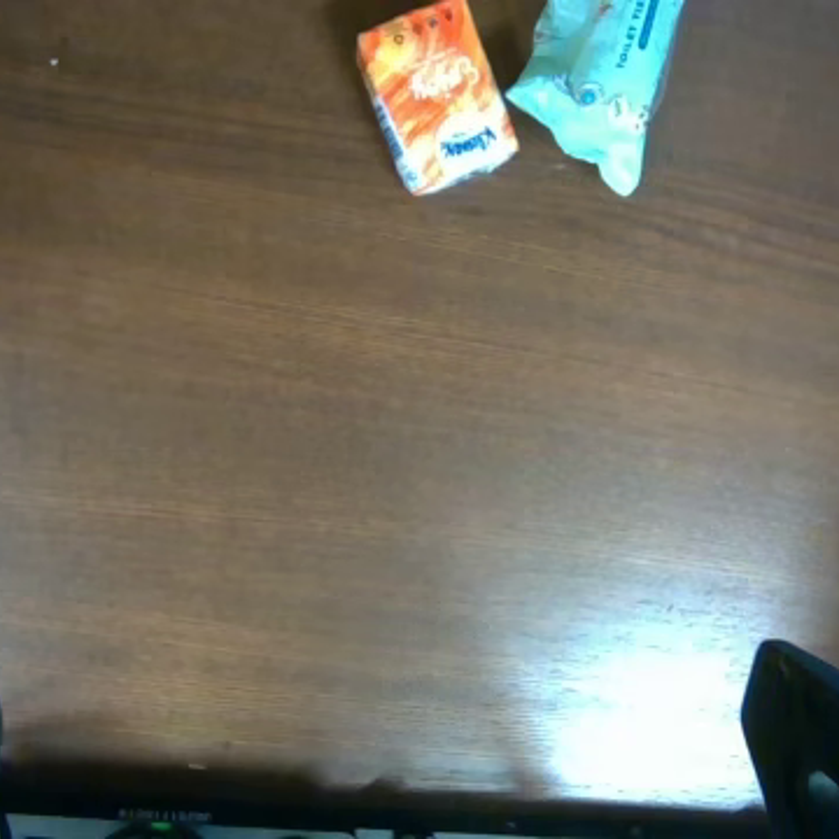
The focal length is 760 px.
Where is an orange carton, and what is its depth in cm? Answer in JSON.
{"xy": [425, 66], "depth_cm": 34.1}
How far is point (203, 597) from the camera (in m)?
0.384
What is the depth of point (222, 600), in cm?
38.6
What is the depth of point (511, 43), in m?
0.373
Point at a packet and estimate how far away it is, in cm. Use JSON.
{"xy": [590, 85], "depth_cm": 33.7}
